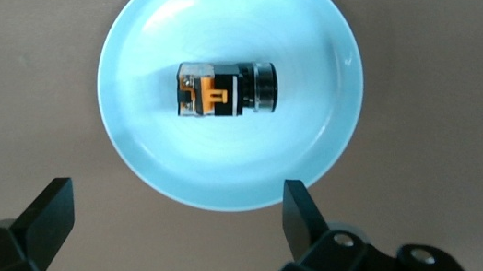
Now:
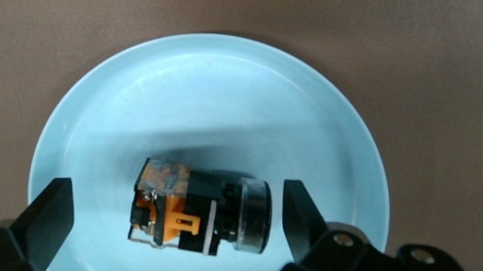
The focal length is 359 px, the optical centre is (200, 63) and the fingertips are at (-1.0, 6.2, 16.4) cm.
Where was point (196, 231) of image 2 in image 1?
[226, 100]
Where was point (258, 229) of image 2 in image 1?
[269, 92]
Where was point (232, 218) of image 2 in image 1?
[250, 88]
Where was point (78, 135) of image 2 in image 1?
[126, 56]
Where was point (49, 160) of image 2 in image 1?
[109, 79]
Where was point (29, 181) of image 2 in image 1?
[98, 94]
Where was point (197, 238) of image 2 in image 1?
[227, 105]
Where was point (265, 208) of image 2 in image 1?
[272, 79]
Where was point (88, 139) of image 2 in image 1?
[134, 58]
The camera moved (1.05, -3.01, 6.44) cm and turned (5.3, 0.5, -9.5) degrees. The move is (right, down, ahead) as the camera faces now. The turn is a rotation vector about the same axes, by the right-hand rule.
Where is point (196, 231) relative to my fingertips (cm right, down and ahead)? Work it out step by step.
Match in image 1: (226, 100)
Lens distortion: small
Corrected for the turn = (226, 100) rotated by (-5.3, -0.5, 9.5) degrees = (214, 137)
Parallax in y = 137 - 231 = -94 px
Pixels from centre = 137 - 63 = 74 px
Depth = (focal length · move down - pixels from centre · move ahead) / parallax = (359 · (-3.01) - 74 · 6.44) / (-94) = (-1080.59 - 476.56) / (-94) = -1557.15 / (-94) = 16.6 cm
Right of the camera = (x - centre x) · depth / focal length = (196 - 200) · 16.6 / 359 = -0.2 cm
Down from the camera = (y - centre y) · depth / focal length = (231 - 63) · 16.6 / 359 = 7.8 cm
From the fingertips = (right, down, depth) - fingertips = (-0.2, 7.8, 16.6) - (-1.0, 6.2, 16.4) = (0.8, 1.6, 0.2) cm
If I closed now, would that point be between the fingertips? maybe
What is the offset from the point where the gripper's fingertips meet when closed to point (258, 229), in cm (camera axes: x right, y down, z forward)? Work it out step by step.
Match in image 1: (269, 92)
Lens distortion: small
Corrected for the turn = (269, 92) rotated by (-5.3, -0.5, 9.5) degrees = (258, 136)
Parallax in y = 136 - 229 = -93 px
Pixels from centre = 136 - 63 = 73 px
Depth = (focal length · move down - pixels from centre · move ahead) / parallax = (359 · (-3.01) - 73 · 6.44) / (-93) = (-1080.59 - 470.12) / (-93) = -1550.71 / (-93) = 16.7 cm
Right of the camera = (x - centre x) · depth / focal length = (258 - 200) · 16.7 / 359 = 2.7 cm
Down from the camera = (y - centre y) · depth / focal length = (229 - 63) · 16.7 / 359 = 7.7 cm
From the fingertips = (right, down, depth) - fingertips = (2.7, 7.7, 16.7) - (-1.0, 6.2, 16.4) = (3.7, 1.5, 0.3) cm
If I closed now, would that point be between the fingertips? maybe
